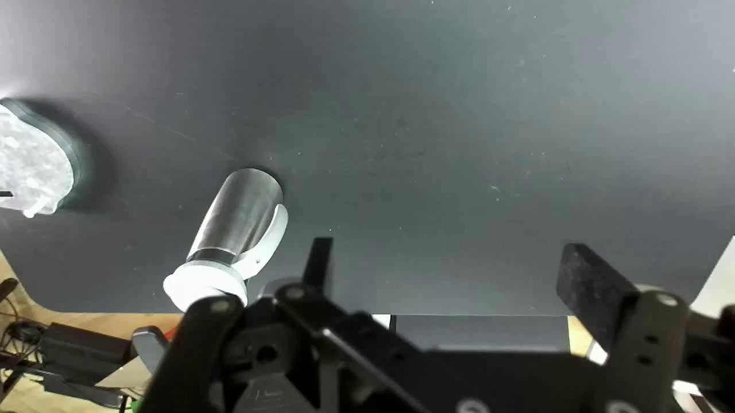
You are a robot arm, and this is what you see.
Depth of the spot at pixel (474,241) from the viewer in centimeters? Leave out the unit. 74.0
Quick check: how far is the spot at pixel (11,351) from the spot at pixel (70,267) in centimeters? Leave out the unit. 195.8
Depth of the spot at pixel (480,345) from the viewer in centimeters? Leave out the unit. 104.1
